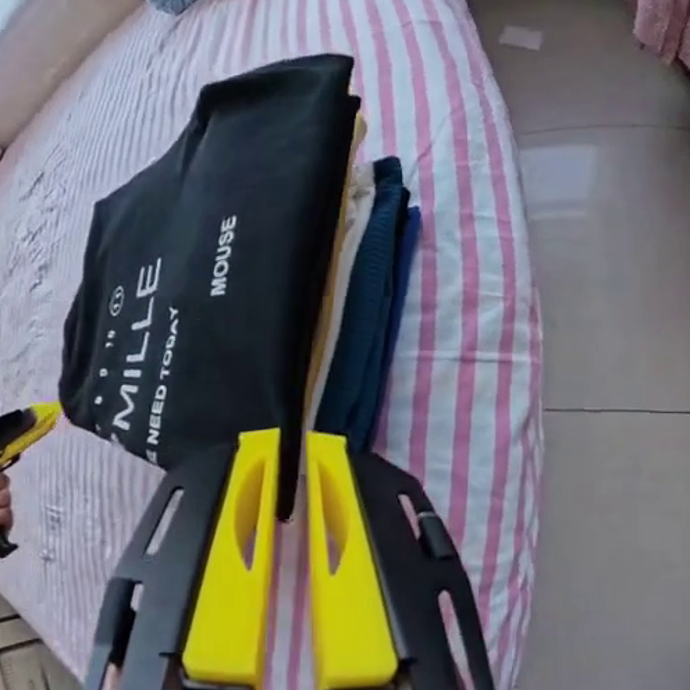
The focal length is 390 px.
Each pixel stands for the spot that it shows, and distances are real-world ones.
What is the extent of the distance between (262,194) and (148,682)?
0.231 meters

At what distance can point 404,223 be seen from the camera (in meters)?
0.347

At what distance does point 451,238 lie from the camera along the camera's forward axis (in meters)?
0.348

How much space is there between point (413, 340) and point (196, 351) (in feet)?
0.601

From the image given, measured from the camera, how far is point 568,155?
0.855 m

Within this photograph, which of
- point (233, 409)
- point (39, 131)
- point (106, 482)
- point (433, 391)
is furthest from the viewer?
point (39, 131)

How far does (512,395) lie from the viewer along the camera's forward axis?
0.319 metres

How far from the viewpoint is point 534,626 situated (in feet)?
2.041

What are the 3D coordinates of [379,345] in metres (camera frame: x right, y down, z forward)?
(0.027, 0.000, 0.312)

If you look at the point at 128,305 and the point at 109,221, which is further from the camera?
the point at 109,221

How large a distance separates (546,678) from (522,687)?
58 mm

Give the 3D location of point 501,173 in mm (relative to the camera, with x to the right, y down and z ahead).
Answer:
(153, -172, 360)

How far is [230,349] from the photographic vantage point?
0.215 m

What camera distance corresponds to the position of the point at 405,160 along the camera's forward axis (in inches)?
14.72

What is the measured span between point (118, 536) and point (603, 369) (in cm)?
100.0

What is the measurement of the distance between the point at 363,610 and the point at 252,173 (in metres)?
0.239

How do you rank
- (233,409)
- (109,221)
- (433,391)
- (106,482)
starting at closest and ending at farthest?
(233,409)
(433,391)
(109,221)
(106,482)

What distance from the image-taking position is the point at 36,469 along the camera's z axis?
2.505 feet

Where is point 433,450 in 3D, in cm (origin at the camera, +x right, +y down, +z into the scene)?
(7.7, 8.6, 32.1)

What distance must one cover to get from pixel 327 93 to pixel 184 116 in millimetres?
638

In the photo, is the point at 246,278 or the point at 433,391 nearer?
the point at 246,278

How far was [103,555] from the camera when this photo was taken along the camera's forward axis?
1.854 ft

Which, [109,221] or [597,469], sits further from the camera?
[597,469]
